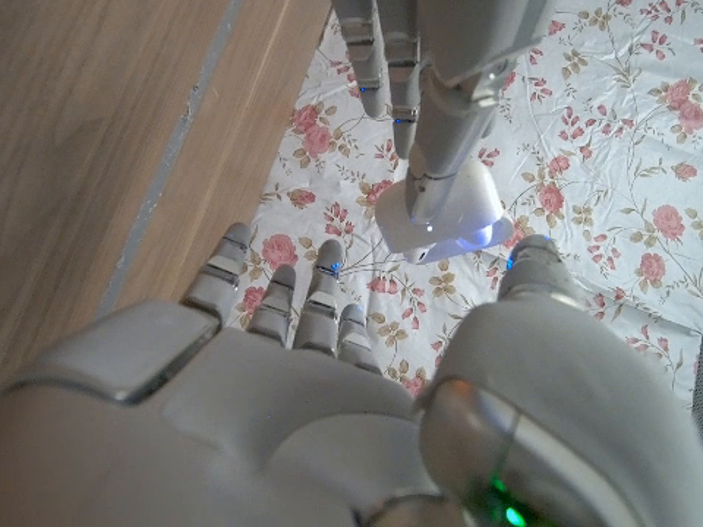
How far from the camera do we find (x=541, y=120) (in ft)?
2.108

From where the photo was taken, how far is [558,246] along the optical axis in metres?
0.613

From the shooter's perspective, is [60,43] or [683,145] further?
[683,145]

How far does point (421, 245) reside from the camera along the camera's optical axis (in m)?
0.164

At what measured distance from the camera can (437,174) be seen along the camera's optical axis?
0.122 m

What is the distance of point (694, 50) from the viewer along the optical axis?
676 mm

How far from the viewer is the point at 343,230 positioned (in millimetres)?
591

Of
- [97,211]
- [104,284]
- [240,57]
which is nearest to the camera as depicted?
[97,211]

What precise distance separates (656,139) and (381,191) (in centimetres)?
55.0

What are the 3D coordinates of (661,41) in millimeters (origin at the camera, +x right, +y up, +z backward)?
(622, 411, -676)

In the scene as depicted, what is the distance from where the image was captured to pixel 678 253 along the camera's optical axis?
24.44 inches

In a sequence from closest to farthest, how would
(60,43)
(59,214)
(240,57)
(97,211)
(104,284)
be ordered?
(60,43), (59,214), (97,211), (104,284), (240,57)

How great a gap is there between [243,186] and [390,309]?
12.22 inches

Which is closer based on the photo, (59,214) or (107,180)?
(59,214)

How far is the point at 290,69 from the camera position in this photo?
0.552 meters

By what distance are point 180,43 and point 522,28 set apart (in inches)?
11.90

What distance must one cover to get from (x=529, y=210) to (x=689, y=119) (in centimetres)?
37.1

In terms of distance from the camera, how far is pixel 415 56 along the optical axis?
16.4cm

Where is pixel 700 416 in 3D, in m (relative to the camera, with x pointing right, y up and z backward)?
(1.237, -0.503, -1.151)

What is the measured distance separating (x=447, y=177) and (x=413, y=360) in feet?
1.610

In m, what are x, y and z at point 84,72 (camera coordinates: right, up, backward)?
(-0.169, 0.111, -0.206)

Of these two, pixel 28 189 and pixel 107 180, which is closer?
pixel 28 189

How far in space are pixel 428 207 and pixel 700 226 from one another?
801 millimetres
